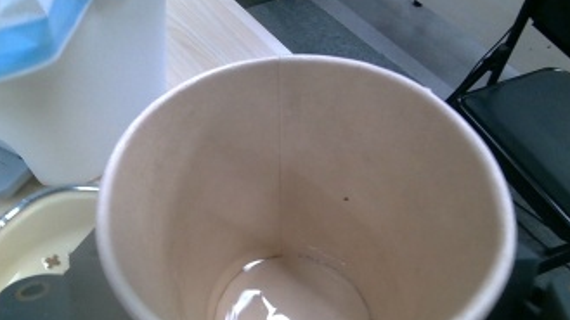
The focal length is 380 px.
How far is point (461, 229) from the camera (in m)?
0.075
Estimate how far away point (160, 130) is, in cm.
8.3
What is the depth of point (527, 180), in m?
0.775
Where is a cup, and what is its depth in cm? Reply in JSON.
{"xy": [298, 224], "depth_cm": 14.4}
